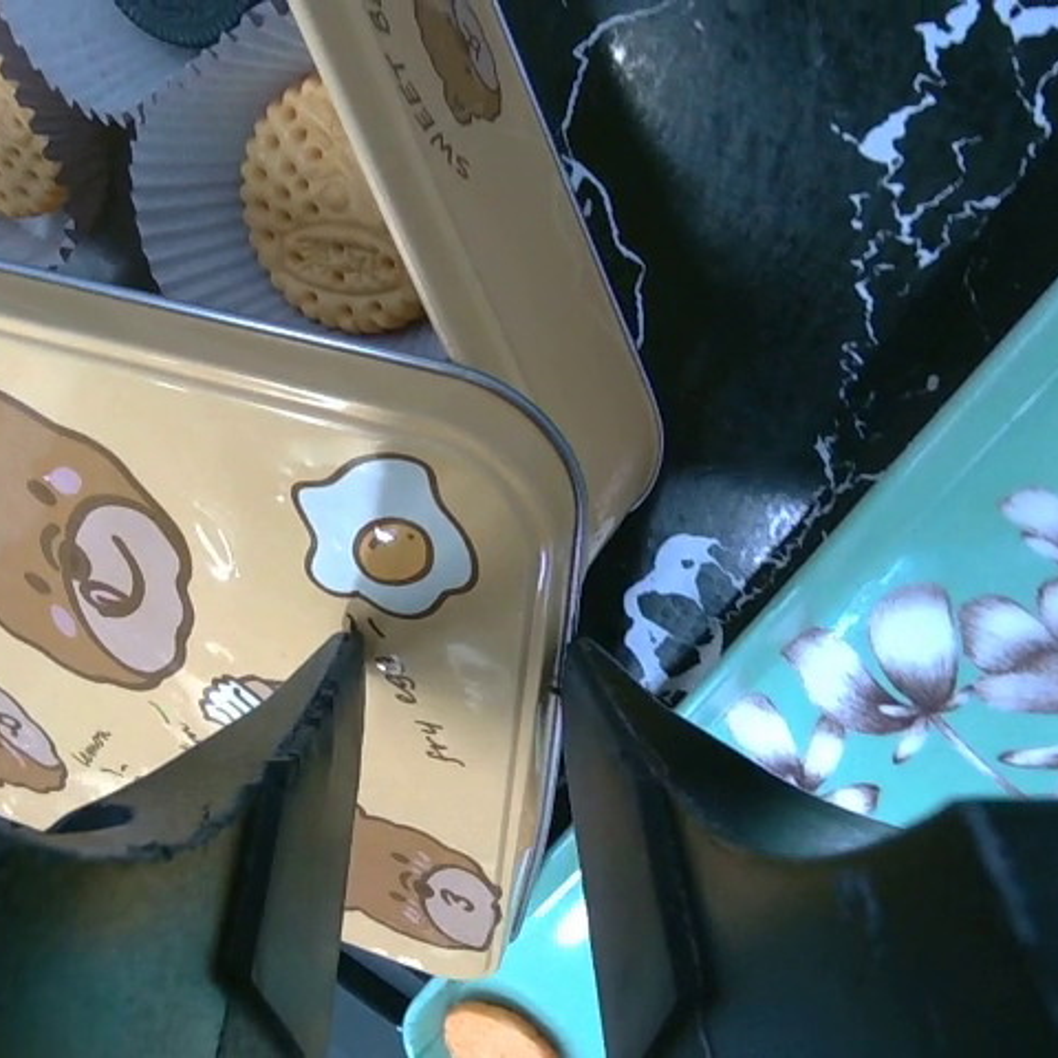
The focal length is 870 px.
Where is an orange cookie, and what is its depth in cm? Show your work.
Position in the image: (320, 236)
Edge pixels: (266, 115), (362, 330)
Size in the image = √((362 - 266)² + (330 - 115)²) = 235 px
Real size ≈ 4.1 cm
Depth = focal length × real size / size in the image = 870 × 4.1 / 235 = 15.2 cm
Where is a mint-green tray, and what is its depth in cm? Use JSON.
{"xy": [973, 640], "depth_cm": 15.7}
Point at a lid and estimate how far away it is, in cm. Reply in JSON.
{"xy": [76, 512], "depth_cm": 15.3}
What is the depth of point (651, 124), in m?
0.148
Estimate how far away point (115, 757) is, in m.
0.205
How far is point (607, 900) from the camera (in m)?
0.100
